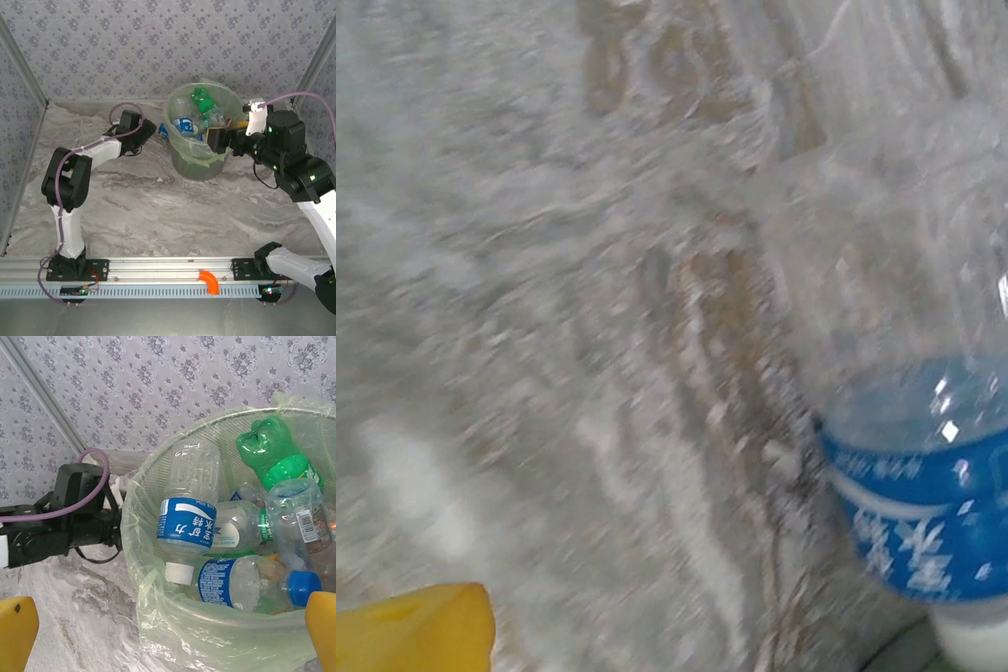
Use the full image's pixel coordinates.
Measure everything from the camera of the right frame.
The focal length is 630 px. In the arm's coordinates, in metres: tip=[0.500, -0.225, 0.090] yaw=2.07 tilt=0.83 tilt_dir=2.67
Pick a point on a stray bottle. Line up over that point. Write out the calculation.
Stray bottle: pixel (930, 412)
Where the gripper would land: (560, 532)
Error right in the image ≈ 0.069 m
Error up in the image ≈ 0.026 m
Image right, in the arm's axes = (cos(yaw), sin(yaw)) = (cos(2.07), sin(2.07)) = (-0.479, 0.878)
Image up, in the arm's axes = (-sin(yaw), cos(yaw)) = (-0.878, -0.479)
Move = error right × image right + error up × image up = 0.069 × (-0.479, 0.878) + 0.026 × (-0.878, -0.479) = (-0.056, 0.048) m
Target = tip + move = (0.500, -0.225) + (-0.056, 0.048) = (0.444, -0.177) m
Length of the move = √((-0.056)² + 0.048²) = 0.074 m
Lined up before moving (within 0.02 m)? 0.074 ≥ 0.02, so no
